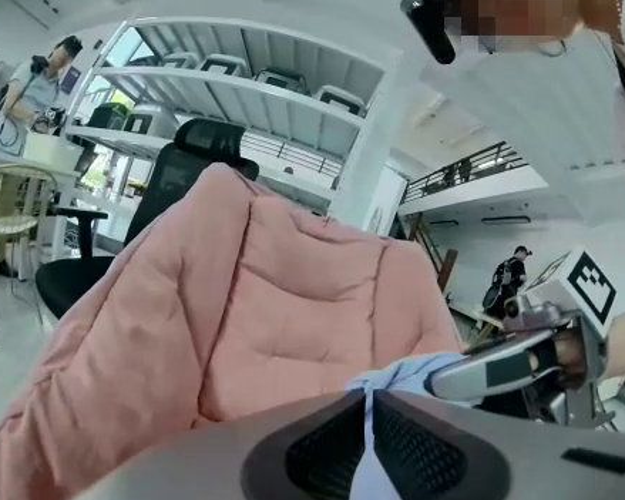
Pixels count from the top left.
Query: Which is nearer to us in this shot, the spot at (437, 120) or the spot at (409, 351)?
Options: the spot at (437, 120) | the spot at (409, 351)
Result: the spot at (409, 351)
Query: camera to the spot at (415, 460) distance pls
Options: 2.0 inches | 1.3 inches
Result: 2.0 inches
Query: i need the depth for the spot at (483, 362)
Options: 8.5 inches | 4.1 inches
Result: 4.1 inches
Query: Depth check: is the spot at (481, 130) in front of the spot at (524, 396) from the camera's point of view?
Options: No | Yes
Result: No
